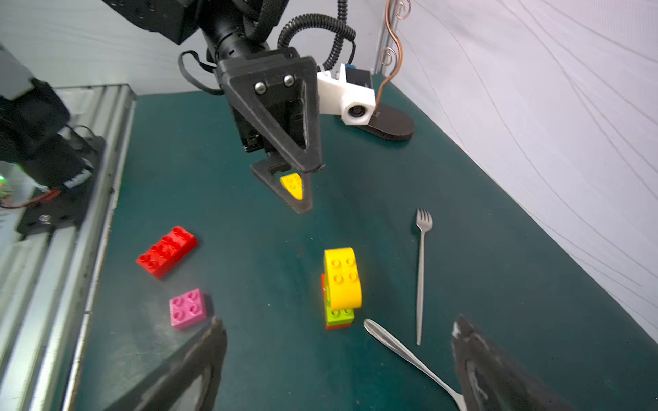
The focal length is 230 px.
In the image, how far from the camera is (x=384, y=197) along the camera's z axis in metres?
0.460

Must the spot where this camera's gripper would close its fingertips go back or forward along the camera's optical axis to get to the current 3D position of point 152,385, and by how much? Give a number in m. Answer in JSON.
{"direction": "back", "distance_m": 0.035}

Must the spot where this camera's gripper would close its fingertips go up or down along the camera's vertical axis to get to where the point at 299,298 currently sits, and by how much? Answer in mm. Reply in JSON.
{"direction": "down", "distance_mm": 75}

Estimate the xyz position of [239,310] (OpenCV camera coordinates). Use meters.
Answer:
(-0.124, 0.133, 0.302)

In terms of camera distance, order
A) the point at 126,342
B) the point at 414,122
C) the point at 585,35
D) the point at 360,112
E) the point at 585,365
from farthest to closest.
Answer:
the point at 414,122 → the point at 585,35 → the point at 585,365 → the point at 126,342 → the point at 360,112

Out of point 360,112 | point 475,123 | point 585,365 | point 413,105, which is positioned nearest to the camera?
point 360,112

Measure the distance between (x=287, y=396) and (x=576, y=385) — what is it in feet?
1.219

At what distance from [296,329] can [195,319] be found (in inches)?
4.86

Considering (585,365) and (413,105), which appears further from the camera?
(413,105)

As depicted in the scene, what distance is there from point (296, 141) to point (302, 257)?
0.218 m

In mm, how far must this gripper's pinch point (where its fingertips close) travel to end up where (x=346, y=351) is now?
232

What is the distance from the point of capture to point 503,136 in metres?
0.501

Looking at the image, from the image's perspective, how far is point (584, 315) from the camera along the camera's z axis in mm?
362

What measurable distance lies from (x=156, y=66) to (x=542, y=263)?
92.4cm

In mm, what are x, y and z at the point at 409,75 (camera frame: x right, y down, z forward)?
(235, -367, 721)

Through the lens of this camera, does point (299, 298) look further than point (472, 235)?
No

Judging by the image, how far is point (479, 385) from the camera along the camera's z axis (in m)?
0.080

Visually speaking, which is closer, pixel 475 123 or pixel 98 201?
pixel 98 201

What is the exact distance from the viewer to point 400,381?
278mm

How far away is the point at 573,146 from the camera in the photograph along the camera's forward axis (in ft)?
1.319

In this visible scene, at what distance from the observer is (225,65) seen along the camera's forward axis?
0.154 m

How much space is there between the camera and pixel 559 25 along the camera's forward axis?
38.6 cm

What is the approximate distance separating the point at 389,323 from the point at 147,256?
1.104 ft

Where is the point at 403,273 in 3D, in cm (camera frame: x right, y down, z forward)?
(11.1, 10.6, 36.5)

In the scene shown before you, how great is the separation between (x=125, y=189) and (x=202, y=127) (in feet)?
0.639

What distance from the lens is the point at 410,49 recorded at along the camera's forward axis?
69.3cm

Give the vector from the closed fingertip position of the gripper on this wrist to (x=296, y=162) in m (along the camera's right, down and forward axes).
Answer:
(-0.026, -0.076, 0.064)
